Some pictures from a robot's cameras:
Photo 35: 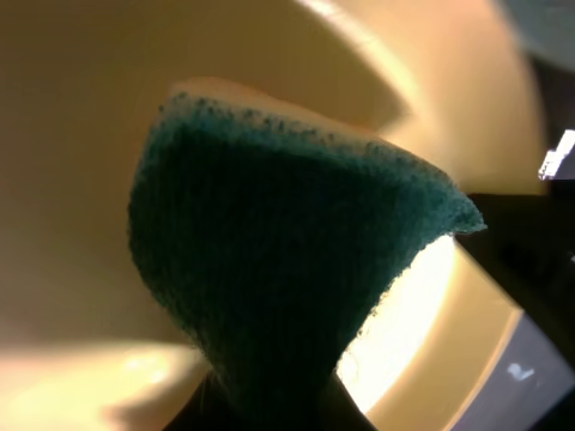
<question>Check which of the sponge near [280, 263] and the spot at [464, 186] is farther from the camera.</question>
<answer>spot at [464, 186]</answer>
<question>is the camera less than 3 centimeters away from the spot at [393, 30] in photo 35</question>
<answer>No.</answer>
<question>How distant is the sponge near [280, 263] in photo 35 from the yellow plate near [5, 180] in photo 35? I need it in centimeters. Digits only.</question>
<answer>5.1</answer>
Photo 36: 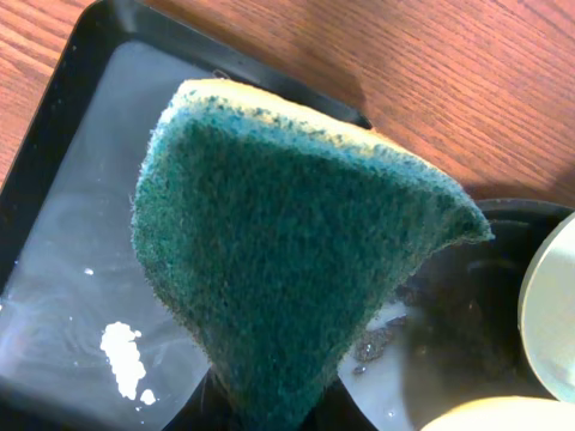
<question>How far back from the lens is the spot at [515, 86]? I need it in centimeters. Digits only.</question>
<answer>30.0</answer>
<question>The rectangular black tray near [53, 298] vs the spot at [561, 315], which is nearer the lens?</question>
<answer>rectangular black tray near [53, 298]</answer>
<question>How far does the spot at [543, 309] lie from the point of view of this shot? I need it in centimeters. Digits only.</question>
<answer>29.1</answer>
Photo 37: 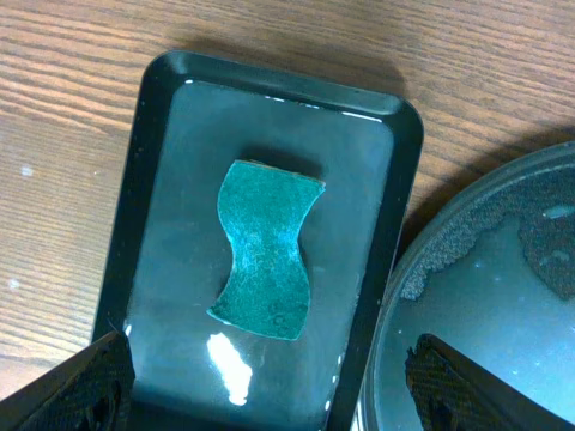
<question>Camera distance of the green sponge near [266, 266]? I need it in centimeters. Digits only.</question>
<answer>27.0</answer>
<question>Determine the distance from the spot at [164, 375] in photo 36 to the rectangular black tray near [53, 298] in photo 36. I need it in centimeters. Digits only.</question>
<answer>8.9</answer>
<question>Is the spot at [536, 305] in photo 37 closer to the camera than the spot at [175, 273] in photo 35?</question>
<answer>No.</answer>
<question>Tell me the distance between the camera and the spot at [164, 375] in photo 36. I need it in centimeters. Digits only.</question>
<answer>26.1</answer>
